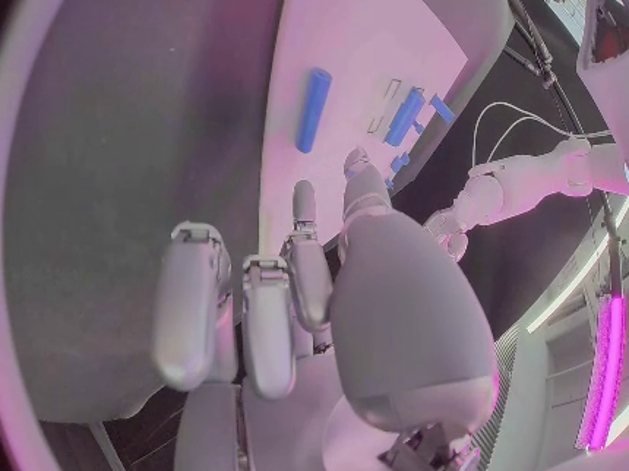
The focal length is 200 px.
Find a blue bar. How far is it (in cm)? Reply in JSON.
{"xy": [312, 107], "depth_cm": 11.6}
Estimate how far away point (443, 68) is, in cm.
23.8
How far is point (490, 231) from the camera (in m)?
0.89
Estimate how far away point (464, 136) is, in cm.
66.3
